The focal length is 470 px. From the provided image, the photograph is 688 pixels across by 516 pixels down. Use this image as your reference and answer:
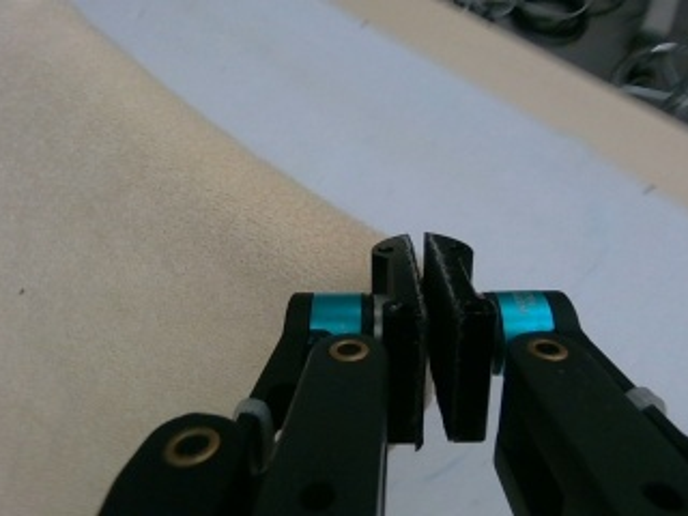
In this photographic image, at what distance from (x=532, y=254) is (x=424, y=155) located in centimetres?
7.6

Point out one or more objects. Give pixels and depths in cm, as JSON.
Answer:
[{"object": "towel", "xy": [74, 216], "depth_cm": 23.0}]

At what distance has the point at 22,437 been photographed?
0.182 metres

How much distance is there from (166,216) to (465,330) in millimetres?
185

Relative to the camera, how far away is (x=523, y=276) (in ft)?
0.704

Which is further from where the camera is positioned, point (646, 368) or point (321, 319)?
point (646, 368)

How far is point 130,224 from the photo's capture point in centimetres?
22.6

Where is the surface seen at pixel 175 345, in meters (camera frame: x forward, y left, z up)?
(0.198, 0.070, -0.036)

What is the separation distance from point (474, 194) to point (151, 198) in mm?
161

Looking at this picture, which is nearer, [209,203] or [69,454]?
[69,454]

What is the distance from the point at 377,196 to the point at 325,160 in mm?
33

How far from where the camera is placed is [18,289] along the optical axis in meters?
0.211

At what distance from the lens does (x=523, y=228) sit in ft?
0.743

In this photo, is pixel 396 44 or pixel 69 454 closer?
pixel 69 454

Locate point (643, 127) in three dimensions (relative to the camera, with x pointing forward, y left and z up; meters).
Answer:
(0.253, -0.170, 0.073)

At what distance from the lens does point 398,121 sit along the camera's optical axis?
0.839 feet

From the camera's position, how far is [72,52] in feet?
0.952

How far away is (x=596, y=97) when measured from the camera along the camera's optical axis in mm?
269
